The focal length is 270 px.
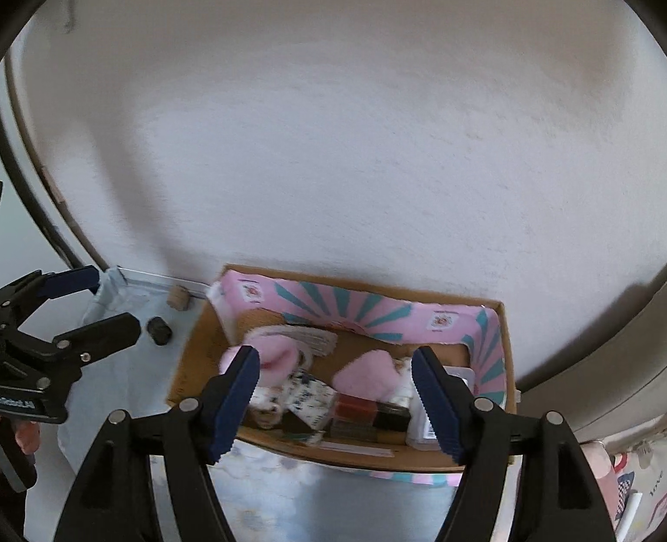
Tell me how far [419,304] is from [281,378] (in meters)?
0.142

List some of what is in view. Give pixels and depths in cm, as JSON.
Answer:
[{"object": "rolled pink fluffy cloth", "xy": [277, 359], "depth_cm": 23.8}, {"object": "cork", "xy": [177, 299], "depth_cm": 31.9}, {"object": "small black cylinder", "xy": [160, 331], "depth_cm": 30.0}, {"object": "patterned small box", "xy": [312, 396], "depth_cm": 22.9}, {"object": "dark red bottle", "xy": [355, 409], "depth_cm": 21.4}]

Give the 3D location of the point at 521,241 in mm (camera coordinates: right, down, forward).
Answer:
(135, -22, 157)

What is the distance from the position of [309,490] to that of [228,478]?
87mm

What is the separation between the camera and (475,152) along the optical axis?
0.397 feet

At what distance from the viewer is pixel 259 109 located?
12.4 centimetres

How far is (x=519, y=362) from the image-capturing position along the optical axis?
11.46 inches

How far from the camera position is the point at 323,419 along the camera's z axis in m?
0.218

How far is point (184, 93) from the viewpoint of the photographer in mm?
115

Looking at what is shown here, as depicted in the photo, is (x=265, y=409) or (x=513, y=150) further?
(x=265, y=409)

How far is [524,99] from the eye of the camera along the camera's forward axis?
8.8 centimetres

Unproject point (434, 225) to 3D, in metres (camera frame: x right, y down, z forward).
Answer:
(0.066, -0.031, 0.166)

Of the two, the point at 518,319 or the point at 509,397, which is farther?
the point at 518,319

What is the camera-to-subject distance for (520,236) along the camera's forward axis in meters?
0.155

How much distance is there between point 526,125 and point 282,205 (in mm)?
162

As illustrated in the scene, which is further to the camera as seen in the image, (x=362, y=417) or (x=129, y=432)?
(x=362, y=417)

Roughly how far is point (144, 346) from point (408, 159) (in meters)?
0.396

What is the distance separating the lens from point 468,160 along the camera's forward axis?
0.126m
